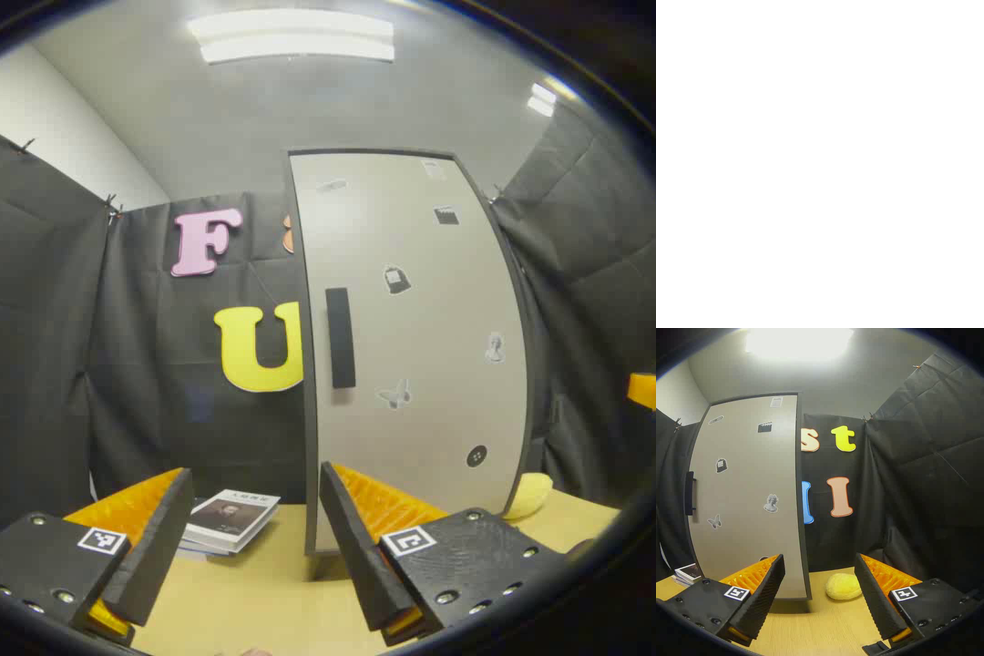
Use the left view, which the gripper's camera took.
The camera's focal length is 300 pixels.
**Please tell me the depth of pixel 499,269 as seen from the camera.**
about 46.2 cm

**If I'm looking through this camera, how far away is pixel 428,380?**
about 41.4 cm

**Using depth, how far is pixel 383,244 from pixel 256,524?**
about 72.5 cm

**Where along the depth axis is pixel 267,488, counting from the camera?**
about 85.4 cm

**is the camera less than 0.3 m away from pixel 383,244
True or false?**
false

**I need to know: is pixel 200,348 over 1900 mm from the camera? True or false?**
false

